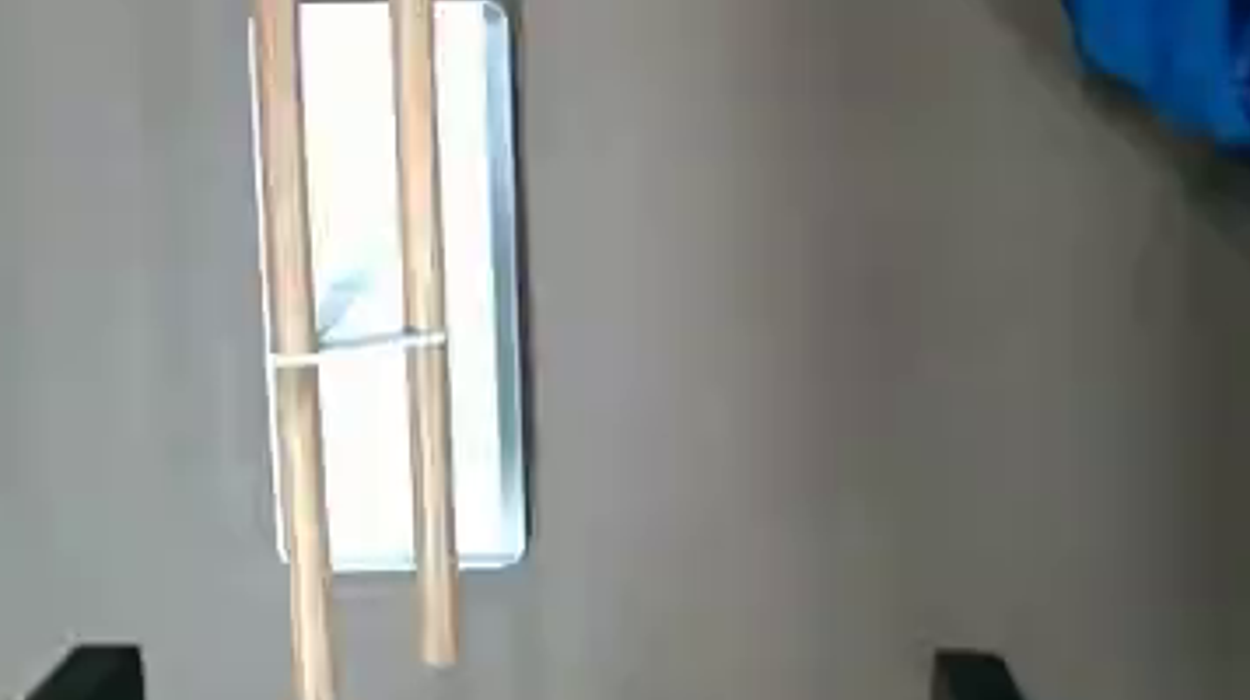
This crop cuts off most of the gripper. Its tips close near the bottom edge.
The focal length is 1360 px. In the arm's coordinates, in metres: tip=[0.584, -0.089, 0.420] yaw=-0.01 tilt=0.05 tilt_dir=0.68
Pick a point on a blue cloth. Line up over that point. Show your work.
Blue cloth: at (1185, 5)
Spot straight below the gripper: (579, 257)
Error right in the image ≈ 0.232 m
Error up in the image ≈ 0.101 m
Image right, in the arm's axes = (cos(yaw), sin(yaw)) = (cos(-0.01), sin(-0.01)) = (1.000, -0.010)
Image up, in the arm's axes = (-sin(yaw), cos(yaw)) = (0.010, 1.000)
Move = error right × image right + error up × image up = 0.232 × (1.000, -0.010) + 0.101 × (0.010, 1.000) = (0.233, 0.099) m
New position = tip + move = (0.584, -0.089) + (0.233, 0.099) = (0.817, 0.010) m
Length of the move = √(0.233² + 0.099²) = 0.253 m
Lined up already (within 0.02 m)? 0.253 ≥ 0.02, so no
